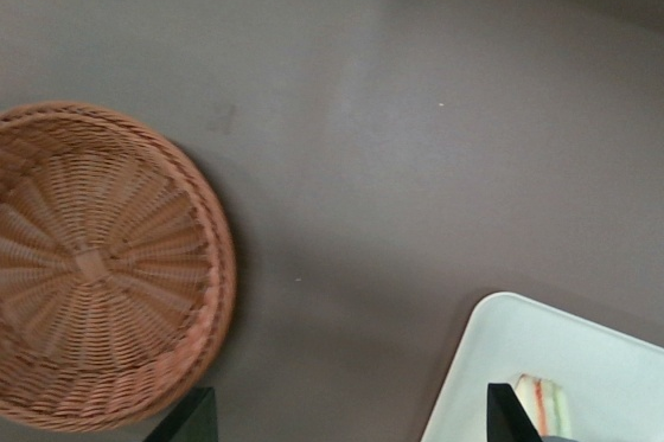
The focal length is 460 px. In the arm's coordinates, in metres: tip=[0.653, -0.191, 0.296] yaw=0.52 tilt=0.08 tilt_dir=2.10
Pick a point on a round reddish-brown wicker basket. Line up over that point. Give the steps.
Round reddish-brown wicker basket: at (116, 255)
Where the gripper would land: (369, 250)
Gap right in the picture ≈ -0.245 m
Gap up in the picture ≈ -0.001 m
Picture right, in the arm's axes = (cos(yaw), sin(yaw)) = (cos(0.52), sin(0.52)) = (0.868, 0.497)
Picture up, in the arm's axes = (-sin(yaw), cos(yaw)) = (-0.497, 0.868)
Move = gap right · picture right + gap up · picture up = -0.245 · (0.868, 0.497) + (-0.001) · (-0.497, 0.868) = (-0.212, -0.123) m
Goal = tip + move = (0.653, -0.191) + (-0.212, -0.123) = (0.441, -0.314) m
Length of the move = √((-0.212)² + (-0.123)²) = 0.245 m
Lined up before the move (within 0.02 m)? 0.245 ≥ 0.02, so no
